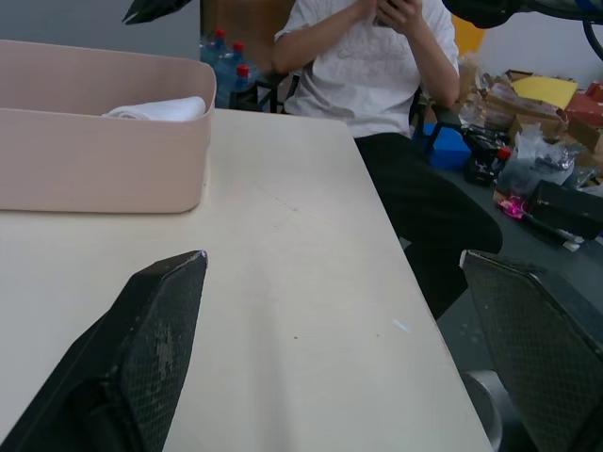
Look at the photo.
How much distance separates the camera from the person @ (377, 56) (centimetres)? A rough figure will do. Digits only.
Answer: 104
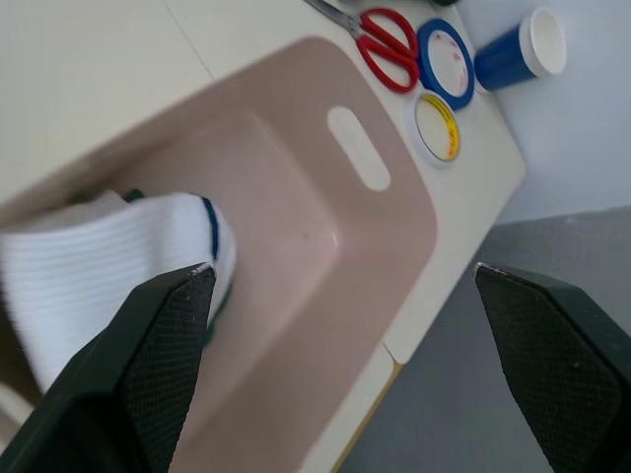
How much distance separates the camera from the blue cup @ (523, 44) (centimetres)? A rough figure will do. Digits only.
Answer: 44
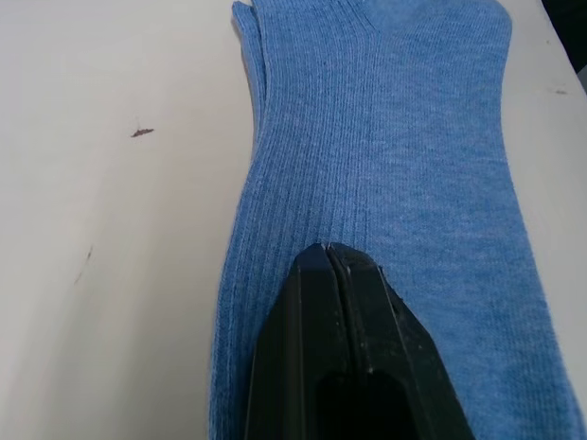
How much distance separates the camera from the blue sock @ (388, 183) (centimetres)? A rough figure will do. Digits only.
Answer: 11
